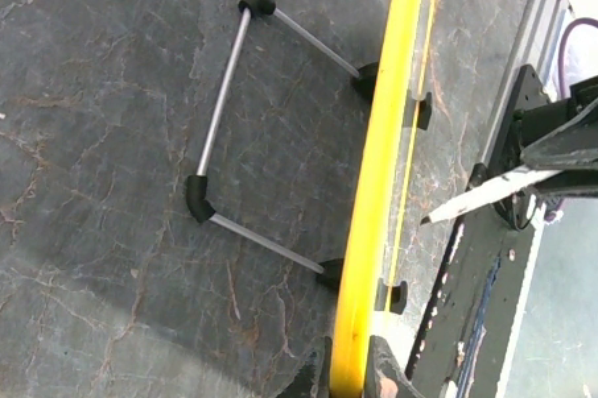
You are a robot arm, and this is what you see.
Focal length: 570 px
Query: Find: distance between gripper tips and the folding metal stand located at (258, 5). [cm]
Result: 28.5 cm
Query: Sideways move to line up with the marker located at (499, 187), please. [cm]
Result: right by 7.0 cm
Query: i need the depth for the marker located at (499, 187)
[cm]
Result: 26.4 cm
